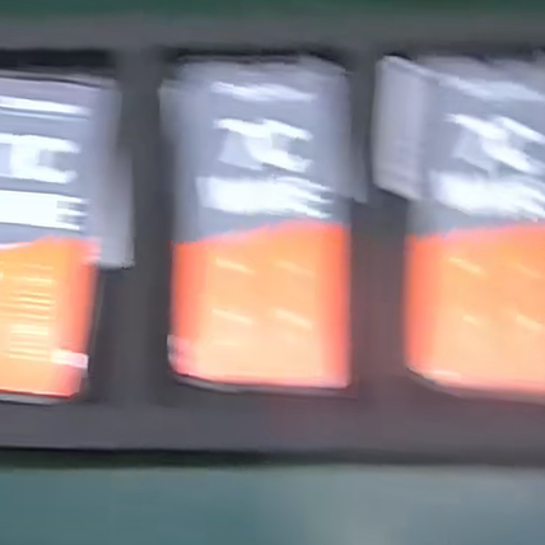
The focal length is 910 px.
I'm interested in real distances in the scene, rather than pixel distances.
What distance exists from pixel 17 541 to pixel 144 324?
0.452 ft

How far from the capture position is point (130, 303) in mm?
438

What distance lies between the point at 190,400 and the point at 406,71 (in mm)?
201

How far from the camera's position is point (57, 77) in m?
0.46

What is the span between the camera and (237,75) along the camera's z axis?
462mm

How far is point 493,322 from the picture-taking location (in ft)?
1.47

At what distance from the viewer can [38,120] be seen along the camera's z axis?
17.80 inches

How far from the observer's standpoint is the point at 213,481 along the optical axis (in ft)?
1.61

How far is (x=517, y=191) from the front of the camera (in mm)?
458

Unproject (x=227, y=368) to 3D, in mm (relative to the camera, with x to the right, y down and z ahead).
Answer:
(-22, 45, 430)

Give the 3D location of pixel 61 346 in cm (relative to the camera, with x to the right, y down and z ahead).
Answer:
(-10.2, 3.6, 43.4)

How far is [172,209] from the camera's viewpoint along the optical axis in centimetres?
44.3

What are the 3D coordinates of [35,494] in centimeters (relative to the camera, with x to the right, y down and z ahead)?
(-12.5, 11.7, 46.9)

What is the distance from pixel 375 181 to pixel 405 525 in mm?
183

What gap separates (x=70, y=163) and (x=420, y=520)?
0.859 feet

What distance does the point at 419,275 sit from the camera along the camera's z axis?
447mm

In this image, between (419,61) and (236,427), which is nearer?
(236,427)

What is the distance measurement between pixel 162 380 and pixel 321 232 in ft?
0.34

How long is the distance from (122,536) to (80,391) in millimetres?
94

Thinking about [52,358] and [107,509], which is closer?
[52,358]
